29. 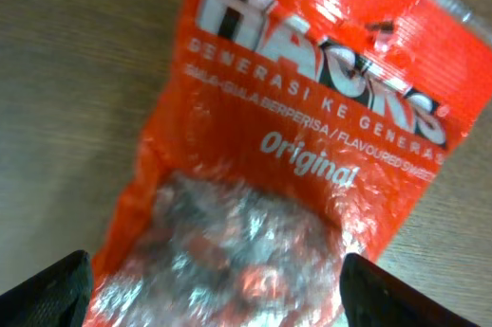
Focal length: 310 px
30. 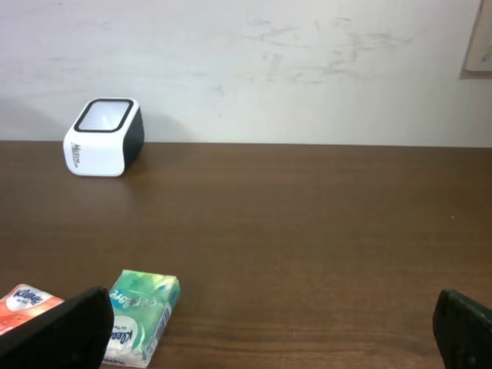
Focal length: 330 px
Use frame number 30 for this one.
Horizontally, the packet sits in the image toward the left.
